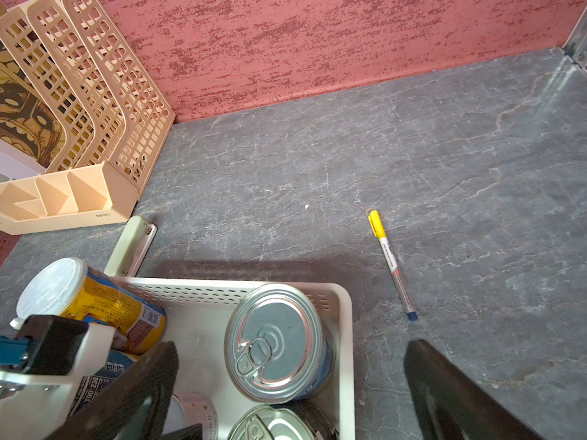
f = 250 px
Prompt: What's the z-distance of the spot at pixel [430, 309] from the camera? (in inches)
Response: Its depth is about 11.5 inches.

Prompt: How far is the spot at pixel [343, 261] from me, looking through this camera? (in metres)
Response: That's 0.344 metres.

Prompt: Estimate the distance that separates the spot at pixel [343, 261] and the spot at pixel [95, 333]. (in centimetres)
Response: Approximately 27.1 centimetres.

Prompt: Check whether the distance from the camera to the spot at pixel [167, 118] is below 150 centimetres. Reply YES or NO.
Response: YES

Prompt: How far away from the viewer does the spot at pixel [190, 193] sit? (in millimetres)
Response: I'd say 483 millimetres.

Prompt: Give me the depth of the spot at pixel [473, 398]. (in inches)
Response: It's about 2.6 inches away.

